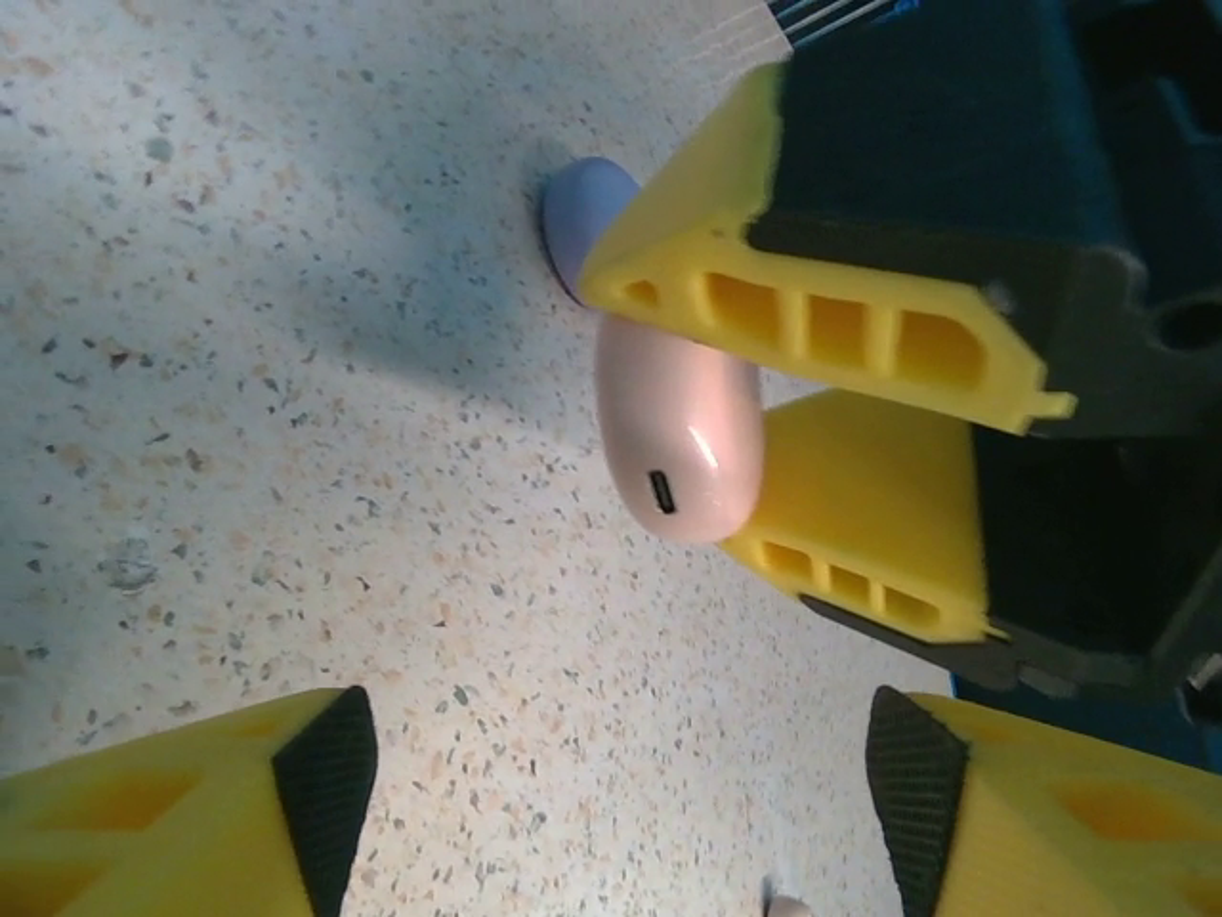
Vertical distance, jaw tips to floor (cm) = 6.6
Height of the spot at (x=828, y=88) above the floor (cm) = 10.4
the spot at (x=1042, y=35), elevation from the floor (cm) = 12.6
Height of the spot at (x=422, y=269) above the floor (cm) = 0.0
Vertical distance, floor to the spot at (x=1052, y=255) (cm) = 12.2
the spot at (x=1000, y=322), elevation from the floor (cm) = 11.6
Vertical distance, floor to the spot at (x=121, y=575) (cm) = 0.0
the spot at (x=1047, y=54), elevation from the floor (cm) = 12.6
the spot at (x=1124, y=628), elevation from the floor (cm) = 12.1
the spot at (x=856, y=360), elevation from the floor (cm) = 10.0
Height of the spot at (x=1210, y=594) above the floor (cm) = 13.1
